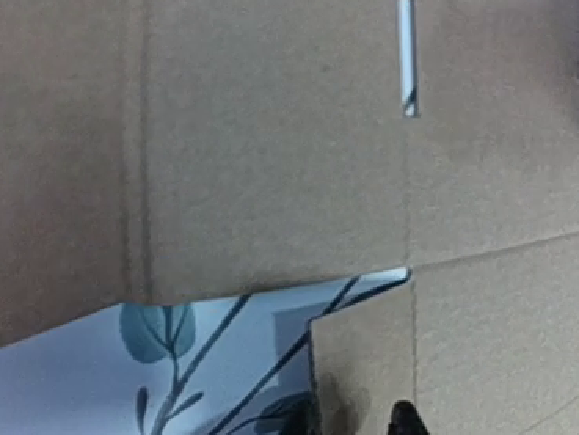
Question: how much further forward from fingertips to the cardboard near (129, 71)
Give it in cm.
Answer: 2.2 centimetres

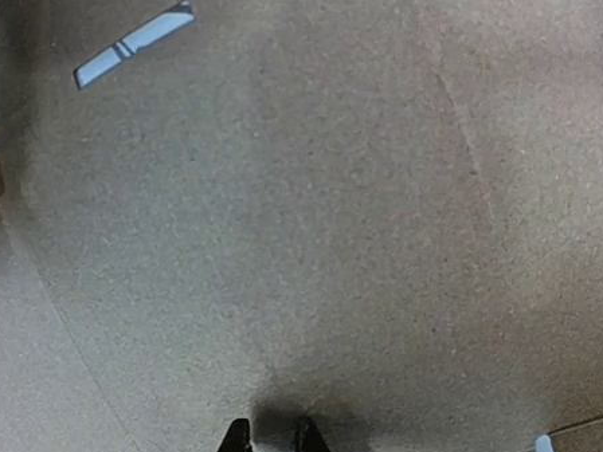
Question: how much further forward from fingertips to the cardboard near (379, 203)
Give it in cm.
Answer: 0.7 centimetres

